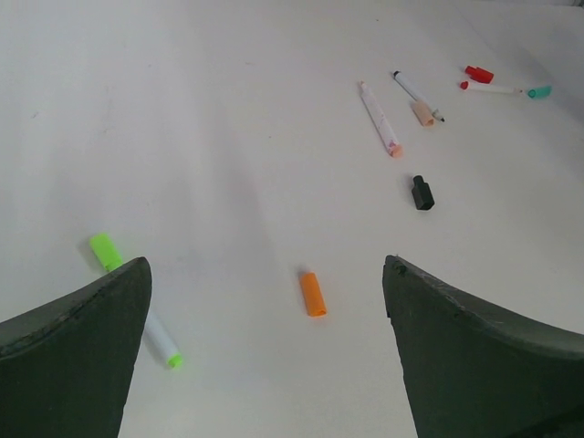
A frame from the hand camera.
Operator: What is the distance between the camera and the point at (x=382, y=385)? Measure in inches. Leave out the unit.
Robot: 10.3
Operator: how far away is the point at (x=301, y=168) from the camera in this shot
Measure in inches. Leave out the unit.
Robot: 14.1
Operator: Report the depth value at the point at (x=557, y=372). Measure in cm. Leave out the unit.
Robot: 6.2
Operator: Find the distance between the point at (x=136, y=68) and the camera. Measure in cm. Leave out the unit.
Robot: 38.9
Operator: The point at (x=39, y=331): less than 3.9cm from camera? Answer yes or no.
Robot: No.
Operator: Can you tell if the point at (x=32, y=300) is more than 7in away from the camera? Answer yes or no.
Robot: Yes.
